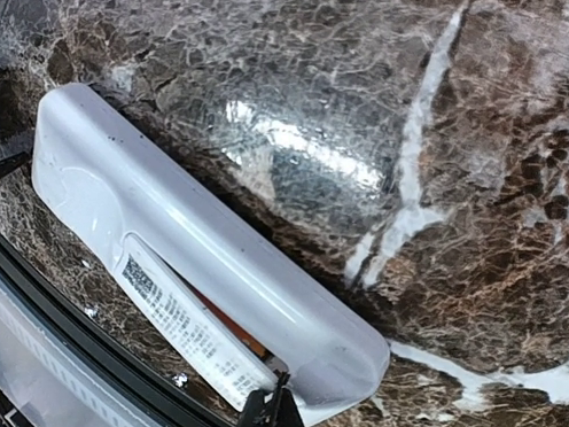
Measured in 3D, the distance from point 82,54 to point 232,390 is 0.113 metres.
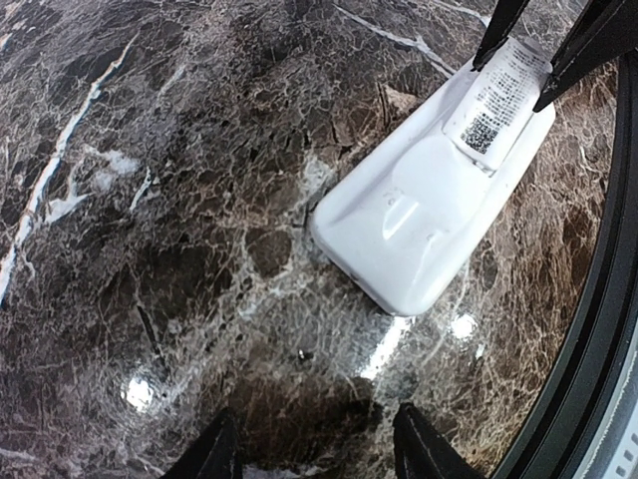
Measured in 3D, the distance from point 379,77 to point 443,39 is 0.053 metres.
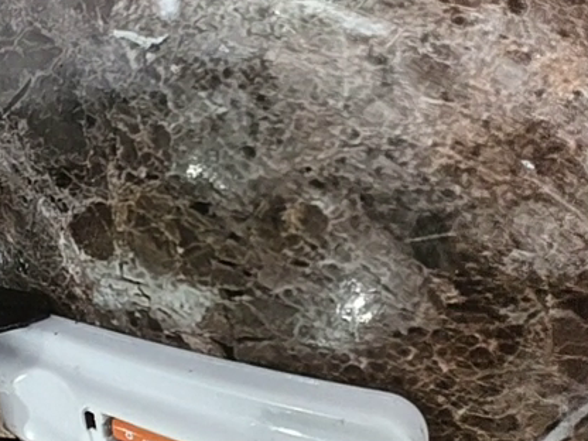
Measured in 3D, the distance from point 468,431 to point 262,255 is 0.058 metres.
